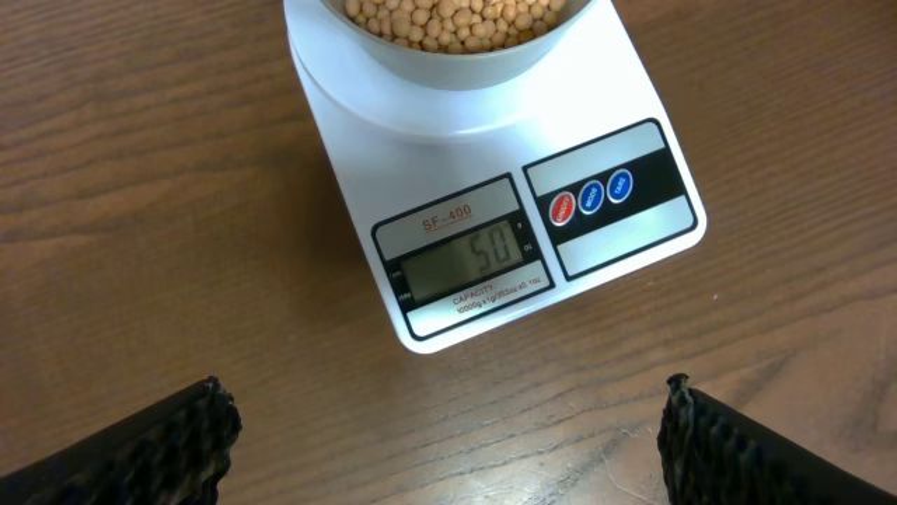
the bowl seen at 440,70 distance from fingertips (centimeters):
12.7
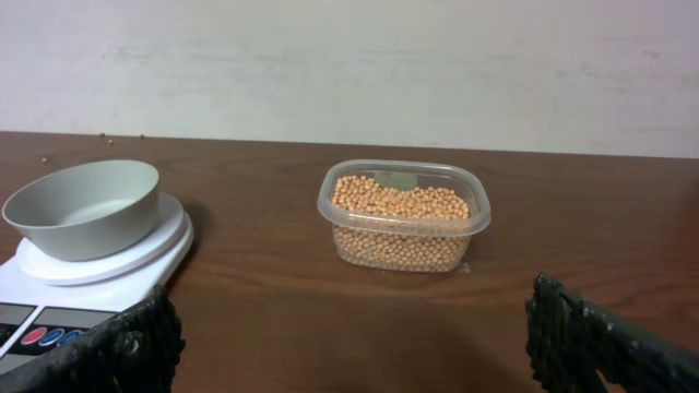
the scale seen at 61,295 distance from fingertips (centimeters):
30.8
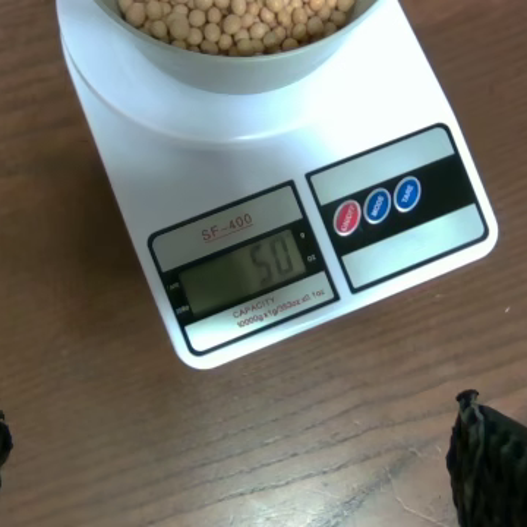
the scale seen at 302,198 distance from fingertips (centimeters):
13.1
